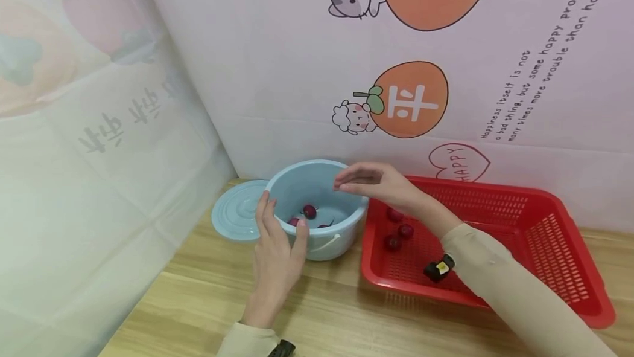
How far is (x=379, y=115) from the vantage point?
0.506 meters

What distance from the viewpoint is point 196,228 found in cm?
67.8

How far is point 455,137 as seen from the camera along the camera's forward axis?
50.4 centimetres

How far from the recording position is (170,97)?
550 mm

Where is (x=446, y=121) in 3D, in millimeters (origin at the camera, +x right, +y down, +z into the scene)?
(222, -108, 480)

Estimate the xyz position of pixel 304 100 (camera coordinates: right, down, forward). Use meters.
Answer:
(-0.022, -0.162, 0.529)

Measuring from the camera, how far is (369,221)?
0.535m

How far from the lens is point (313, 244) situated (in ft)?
1.680

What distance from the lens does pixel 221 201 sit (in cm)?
72.0

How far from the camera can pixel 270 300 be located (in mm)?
423

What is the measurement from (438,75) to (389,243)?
361mm

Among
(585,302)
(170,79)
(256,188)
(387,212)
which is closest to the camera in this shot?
(585,302)

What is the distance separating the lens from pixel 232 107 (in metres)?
0.603

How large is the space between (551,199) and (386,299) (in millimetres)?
363

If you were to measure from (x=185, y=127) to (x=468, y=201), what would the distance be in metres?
0.630

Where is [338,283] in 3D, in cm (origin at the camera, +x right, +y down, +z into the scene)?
(4.2, 22.1, 55.7)

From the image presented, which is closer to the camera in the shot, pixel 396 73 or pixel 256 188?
pixel 396 73

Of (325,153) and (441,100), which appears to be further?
(325,153)

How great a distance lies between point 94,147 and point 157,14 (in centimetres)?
26.6

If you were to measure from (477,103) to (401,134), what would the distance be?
0.445 feet

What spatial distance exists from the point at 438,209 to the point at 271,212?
266 mm

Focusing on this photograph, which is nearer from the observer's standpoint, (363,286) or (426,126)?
(426,126)

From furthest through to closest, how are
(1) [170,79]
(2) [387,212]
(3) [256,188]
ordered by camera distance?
(3) [256,188] → (2) [387,212] → (1) [170,79]
